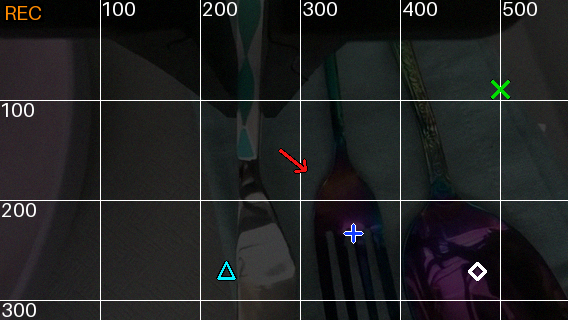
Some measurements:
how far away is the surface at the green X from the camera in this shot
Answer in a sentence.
The range from the camera to the surface at the green X is 12 cm.

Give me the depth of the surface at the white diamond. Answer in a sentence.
The surface at the white diamond has a depth from the camera of 10 cm.

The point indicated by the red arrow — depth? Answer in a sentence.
In camera coordinates, the point indicated by the red arrow has a depth of 12 cm.

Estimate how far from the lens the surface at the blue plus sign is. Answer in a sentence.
Seen from the camera, the surface at the blue plus sign lies at a depth of 11 cm.

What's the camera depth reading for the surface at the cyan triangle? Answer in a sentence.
The depth at the surface at the cyan triangle is 12 cm.

